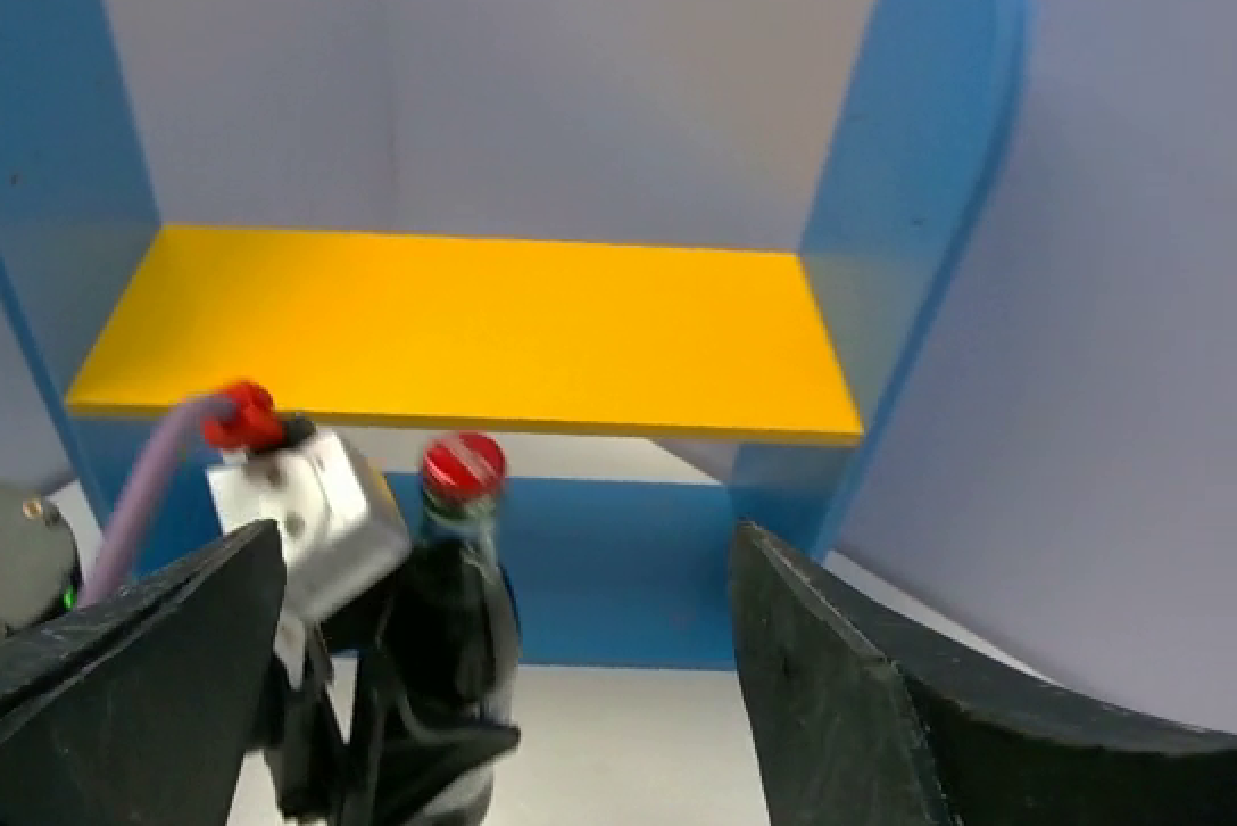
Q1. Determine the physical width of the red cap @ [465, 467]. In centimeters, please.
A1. ~2.6 centimeters.

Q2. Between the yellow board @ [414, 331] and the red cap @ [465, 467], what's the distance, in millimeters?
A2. ~336 millimeters.

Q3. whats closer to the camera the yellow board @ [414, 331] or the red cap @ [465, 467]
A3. The red cap.

